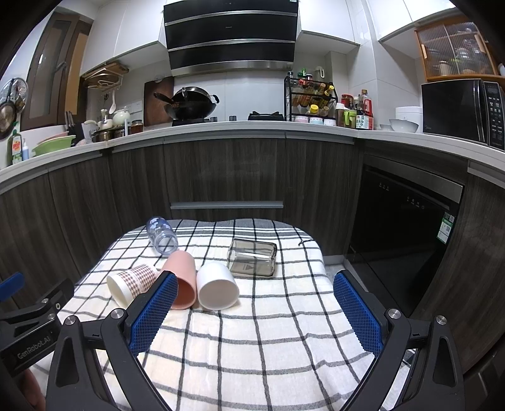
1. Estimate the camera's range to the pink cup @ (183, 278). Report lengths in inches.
10.7
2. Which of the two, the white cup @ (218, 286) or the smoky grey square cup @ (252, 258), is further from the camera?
smoky grey square cup
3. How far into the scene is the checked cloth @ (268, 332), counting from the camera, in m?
0.252
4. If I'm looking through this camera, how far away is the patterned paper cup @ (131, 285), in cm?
26.0
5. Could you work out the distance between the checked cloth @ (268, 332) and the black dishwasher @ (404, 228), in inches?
23.9
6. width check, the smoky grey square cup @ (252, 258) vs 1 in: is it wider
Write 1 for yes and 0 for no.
1
